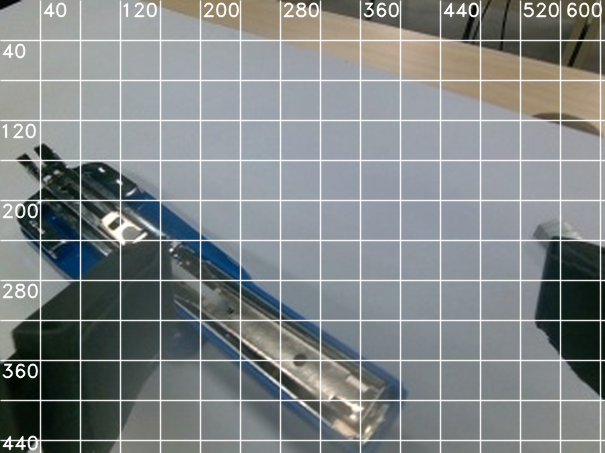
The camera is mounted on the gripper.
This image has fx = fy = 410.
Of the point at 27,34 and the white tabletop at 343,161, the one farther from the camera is the point at 27,34.
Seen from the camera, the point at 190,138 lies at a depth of 0.267 meters.
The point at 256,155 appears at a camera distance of 0.249 meters.
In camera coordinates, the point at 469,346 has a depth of 0.161 meters.
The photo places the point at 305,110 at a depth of 0.272 meters.
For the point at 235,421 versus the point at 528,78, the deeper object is the point at 528,78.
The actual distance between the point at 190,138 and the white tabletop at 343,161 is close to 0.102 meters.
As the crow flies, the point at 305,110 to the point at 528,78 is 0.175 meters.
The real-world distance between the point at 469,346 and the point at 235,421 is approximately 0.095 meters.
